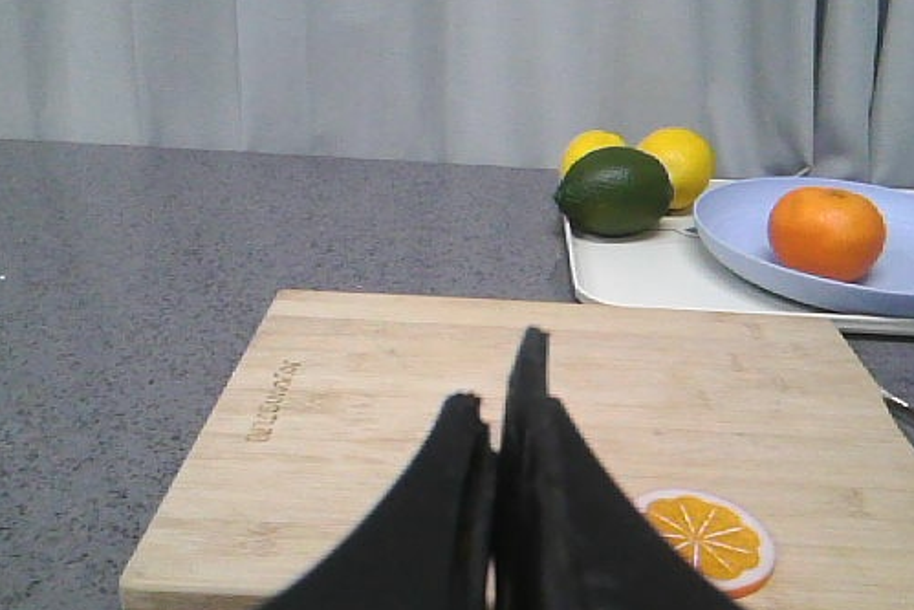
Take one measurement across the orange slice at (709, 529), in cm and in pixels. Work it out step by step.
True span ≈ 5.4 cm
Edge pixels: (670, 490), (763, 583)
Span in pixels = √((763 - 670)² + (583 - 490)²) = 132 px
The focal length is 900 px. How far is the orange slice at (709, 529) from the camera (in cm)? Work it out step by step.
Depth = focal length · true span / span in pixels = 900 · 5.4 / 132 = 36.8 cm
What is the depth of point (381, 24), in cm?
79.5
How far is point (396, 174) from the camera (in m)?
0.81
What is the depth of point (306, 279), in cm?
59.2
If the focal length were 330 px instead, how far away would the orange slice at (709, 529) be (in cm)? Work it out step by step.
Depth = focal length · true span / span in pixels = 330 · 5.4 / 132 = 13.5 cm
